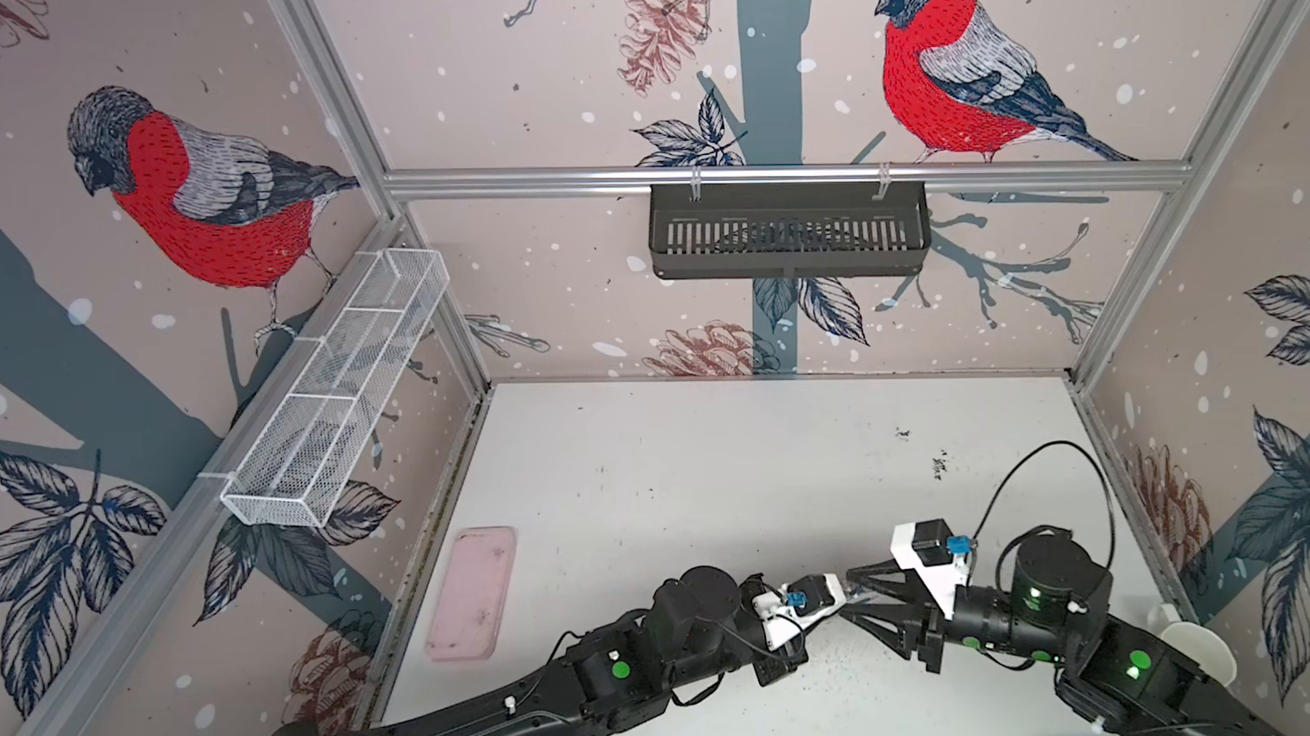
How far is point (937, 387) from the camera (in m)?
1.282
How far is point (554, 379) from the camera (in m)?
1.294
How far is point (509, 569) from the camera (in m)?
0.982
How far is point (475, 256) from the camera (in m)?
1.100
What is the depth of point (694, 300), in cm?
117.5
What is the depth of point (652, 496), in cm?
107.8
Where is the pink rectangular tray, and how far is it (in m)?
(466, 621), 0.903 m
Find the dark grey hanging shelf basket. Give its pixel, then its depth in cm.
(696, 230), 97.3 cm
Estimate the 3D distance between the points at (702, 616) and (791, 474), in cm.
59.4
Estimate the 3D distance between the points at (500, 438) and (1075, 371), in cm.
112.2
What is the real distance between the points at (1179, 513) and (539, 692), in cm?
97.7
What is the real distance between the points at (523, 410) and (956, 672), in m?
0.887
